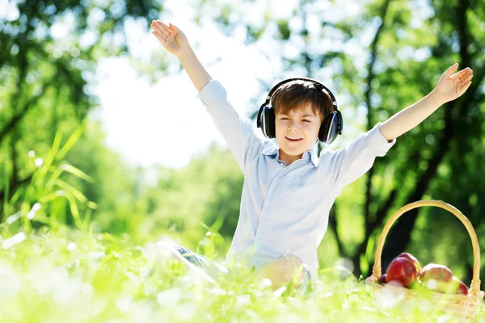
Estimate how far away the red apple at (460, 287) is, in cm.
321.3
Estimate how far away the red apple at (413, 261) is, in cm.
344.1
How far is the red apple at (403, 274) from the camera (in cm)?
327.5
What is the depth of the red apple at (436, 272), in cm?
329.9
